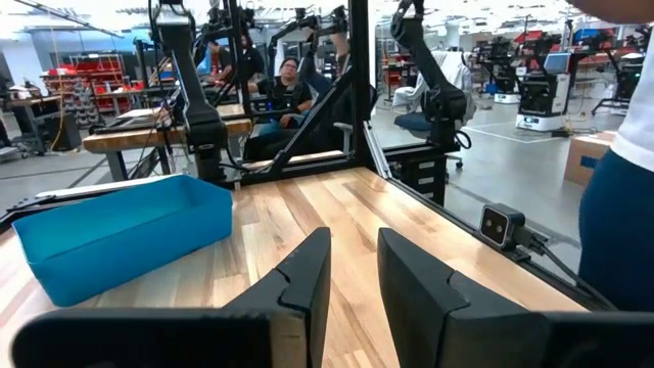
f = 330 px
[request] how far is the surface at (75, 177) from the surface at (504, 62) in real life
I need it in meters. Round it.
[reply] 6.1 m
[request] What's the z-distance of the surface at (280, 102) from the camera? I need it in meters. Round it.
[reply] 2.1 m
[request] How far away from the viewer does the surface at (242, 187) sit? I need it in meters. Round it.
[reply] 0.7 m
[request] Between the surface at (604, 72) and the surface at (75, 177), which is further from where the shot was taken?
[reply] The surface at (604, 72)
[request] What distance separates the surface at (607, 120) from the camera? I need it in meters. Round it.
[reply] 5.0 m
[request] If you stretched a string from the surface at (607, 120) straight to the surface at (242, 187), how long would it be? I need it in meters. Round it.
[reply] 6.2 m
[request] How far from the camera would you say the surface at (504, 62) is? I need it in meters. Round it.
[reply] 5.0 m
